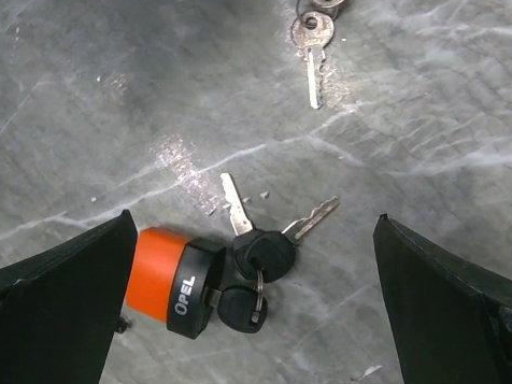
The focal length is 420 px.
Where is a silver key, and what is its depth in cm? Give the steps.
Position in the image: (299, 227)
Edge pixels: (289, 238), (331, 198)
Size in pixels = √((331 - 289)² + (238 - 198)²) = 58 px
True size ≈ 2.9 cm
Depth = focal length × true size / size in pixels = 420 × 2.9 / 58 = 21.0 cm
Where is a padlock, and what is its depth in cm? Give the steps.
Position in the image: (178, 270)
Edge pixels: (163, 322), (185, 236)
Size in pixels = √((185 - 163)² + (322 - 236)²) = 89 px
True size ≈ 4.3 cm
Depth = focal length × true size / size in pixels = 420 × 4.3 / 89 = 20.3 cm
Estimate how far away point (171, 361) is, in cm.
22.8
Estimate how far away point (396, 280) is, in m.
0.12
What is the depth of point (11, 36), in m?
0.23
